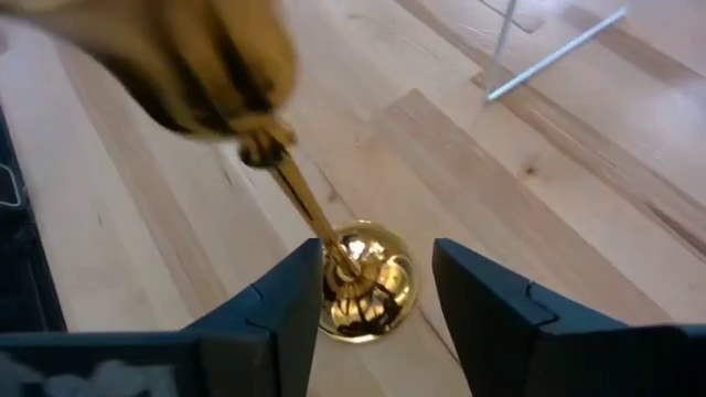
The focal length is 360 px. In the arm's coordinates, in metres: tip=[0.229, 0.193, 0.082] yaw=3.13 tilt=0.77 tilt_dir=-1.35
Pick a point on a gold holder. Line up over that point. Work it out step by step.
Gold holder: at (371, 287)
Going straight down, the gripper lands at: (410, 296)
Offset right in the image: about -0.021 m
Offset up in the image: about 0.006 m
Image right, in the arm's axes = (cos(yaw), sin(yaw)) = (cos(3.13), sin(3.13)) = (-1.000, 0.012)
Image up, in the arm's axes = (-sin(yaw), cos(yaw)) = (-0.012, -1.000)
Move = offset right * image right + offset up * image up = -0.021 * (-1.000, 0.012) + 0.006 * (-0.012, -1.000) = (0.021, -0.006) m
Goal = tip + move = (0.229, 0.193) + (0.021, -0.006) = (0.250, 0.187) m
Distance to move = sqrt(0.021^2 + (-0.006)^2) = 0.022 m
Already lined up (within 0.02 m)? 0.022 >= 0.02, so no
